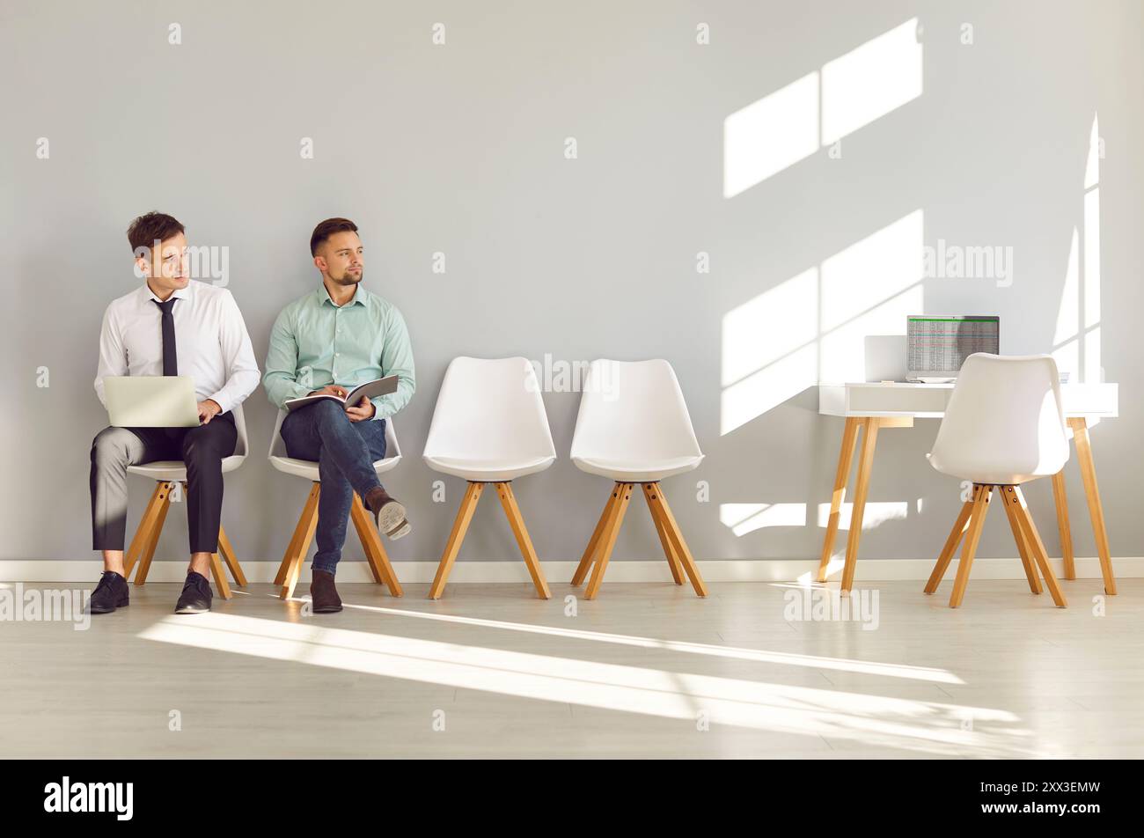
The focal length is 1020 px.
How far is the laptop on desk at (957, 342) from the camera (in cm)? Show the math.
Opposite edges: (906, 348), (999, 348)
Real size ~ 37.1 cm
Size in pixels = 999 - 906 = 93 px
Depth = focal length * real size / size in pixels = 1020 * 37.1 / 93 = 406.9 cm
